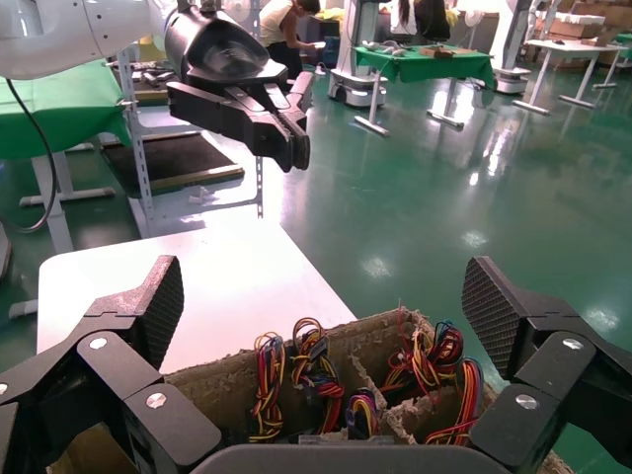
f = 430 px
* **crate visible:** Yep.
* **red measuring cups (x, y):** Not in frame.
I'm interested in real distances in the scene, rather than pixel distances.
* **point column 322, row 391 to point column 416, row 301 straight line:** 1.66 meters.
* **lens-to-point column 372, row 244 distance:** 2.35 meters.
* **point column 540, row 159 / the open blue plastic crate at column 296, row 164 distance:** No open blue plastic crate in this image.
